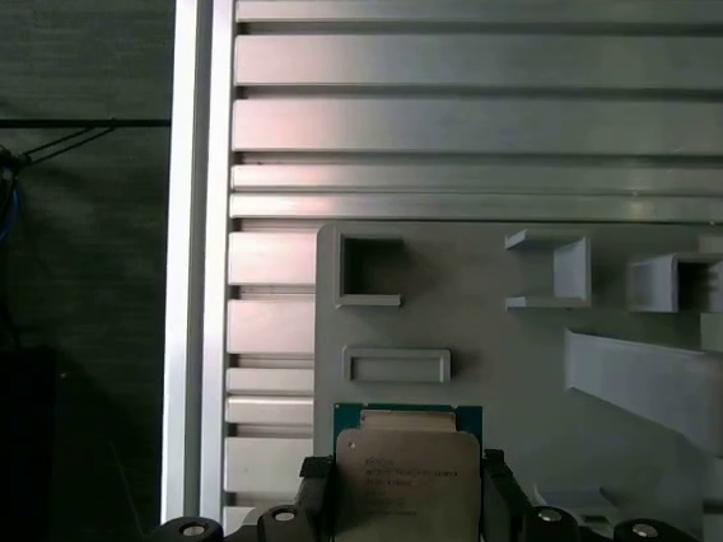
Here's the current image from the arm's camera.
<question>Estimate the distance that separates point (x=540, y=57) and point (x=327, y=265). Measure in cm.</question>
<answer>Around 17.6 centimeters.</answer>
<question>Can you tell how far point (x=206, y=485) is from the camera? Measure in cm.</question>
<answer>Roughly 29.2 centimeters.</answer>
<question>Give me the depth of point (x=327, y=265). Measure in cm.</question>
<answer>29.0 centimeters from the camera.</answer>
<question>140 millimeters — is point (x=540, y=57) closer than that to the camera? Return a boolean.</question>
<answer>False</answer>
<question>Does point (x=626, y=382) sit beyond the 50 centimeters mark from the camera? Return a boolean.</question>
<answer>False</answer>
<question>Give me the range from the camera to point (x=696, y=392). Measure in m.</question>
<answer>That's 0.149 meters.</answer>
